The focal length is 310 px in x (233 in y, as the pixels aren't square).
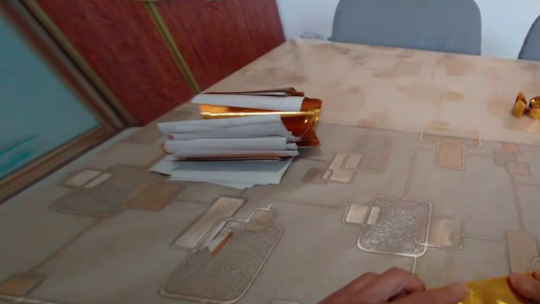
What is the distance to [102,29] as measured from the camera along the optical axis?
136.6cm

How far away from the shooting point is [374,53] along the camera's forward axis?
2.173ft

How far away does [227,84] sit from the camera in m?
0.626

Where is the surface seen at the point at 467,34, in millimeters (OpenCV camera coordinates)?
(481, -408, 649)

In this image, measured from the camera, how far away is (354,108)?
1.605ft

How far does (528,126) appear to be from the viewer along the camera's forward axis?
371mm

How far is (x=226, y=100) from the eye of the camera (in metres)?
0.443

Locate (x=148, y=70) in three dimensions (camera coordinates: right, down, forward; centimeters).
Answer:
(-44.5, -44.2, 149.9)

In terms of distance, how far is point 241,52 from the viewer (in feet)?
5.349

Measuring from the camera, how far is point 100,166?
0.491 meters

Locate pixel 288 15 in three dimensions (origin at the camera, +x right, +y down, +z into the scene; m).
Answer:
(0.059, -1.035, 1.785)

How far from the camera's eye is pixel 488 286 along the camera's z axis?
241mm

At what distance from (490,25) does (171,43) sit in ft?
4.603

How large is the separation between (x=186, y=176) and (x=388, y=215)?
238mm

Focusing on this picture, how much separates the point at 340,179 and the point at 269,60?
1.433 ft

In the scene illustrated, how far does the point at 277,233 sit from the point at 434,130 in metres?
0.262

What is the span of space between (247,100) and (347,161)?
16.2 centimetres

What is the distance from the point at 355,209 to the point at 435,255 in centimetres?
10.0
